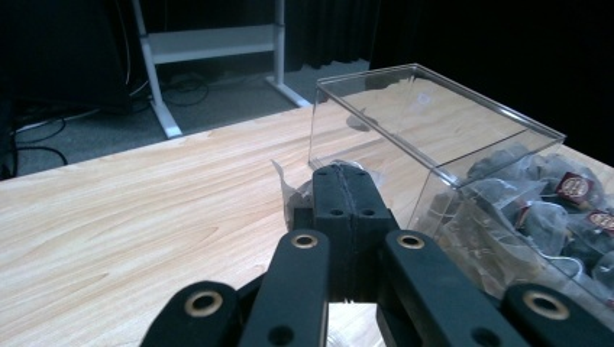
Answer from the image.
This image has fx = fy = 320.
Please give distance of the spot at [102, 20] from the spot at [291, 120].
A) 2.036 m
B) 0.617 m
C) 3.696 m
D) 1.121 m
D)
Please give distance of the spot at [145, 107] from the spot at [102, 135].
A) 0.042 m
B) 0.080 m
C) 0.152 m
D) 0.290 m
D)
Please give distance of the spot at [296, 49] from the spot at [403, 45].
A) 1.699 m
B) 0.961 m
B)
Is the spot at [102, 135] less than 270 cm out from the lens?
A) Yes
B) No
A)
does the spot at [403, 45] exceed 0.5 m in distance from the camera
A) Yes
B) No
A)
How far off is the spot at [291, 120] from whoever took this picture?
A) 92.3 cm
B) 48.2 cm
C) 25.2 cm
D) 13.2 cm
B)
